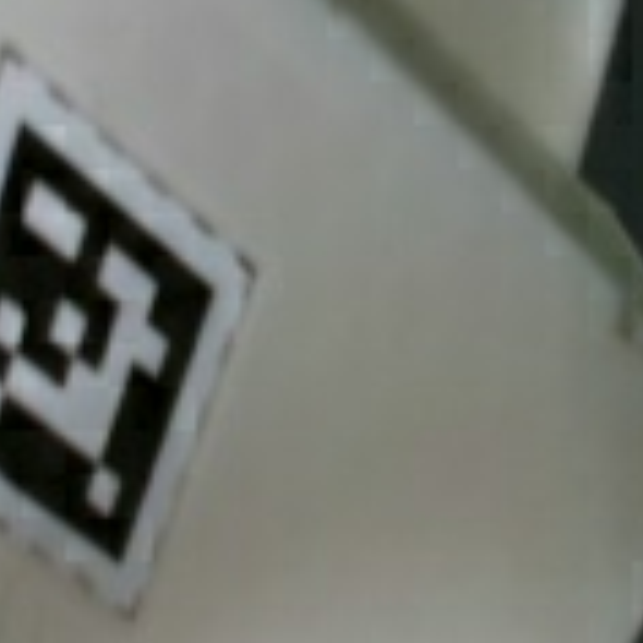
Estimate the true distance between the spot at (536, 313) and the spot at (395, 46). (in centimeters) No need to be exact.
2 cm

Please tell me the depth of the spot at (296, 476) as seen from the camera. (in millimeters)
85 mm

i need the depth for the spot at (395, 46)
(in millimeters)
80 mm

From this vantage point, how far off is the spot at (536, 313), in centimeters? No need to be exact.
8 cm

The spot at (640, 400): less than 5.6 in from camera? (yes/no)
yes

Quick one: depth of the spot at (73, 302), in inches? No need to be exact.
3 in

